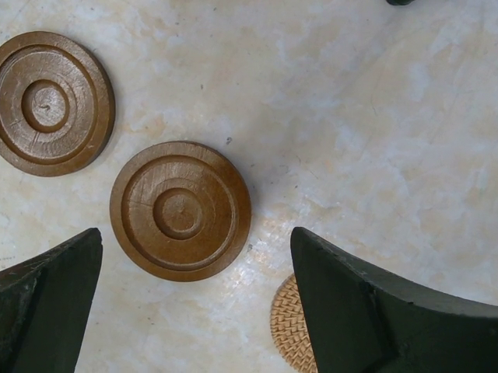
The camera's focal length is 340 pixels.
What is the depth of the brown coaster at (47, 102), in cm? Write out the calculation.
True size ~ 10.8 cm
Edge pixels: (47, 33), (47, 176)
Apparent size = 176 - 33 = 143 px
Distance from the camera = focal length * true size / apparent size = 340 * 10.8 / 143 = 25.7 cm
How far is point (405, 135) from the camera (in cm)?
23.4
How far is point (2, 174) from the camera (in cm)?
28.4
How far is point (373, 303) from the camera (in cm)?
7.9
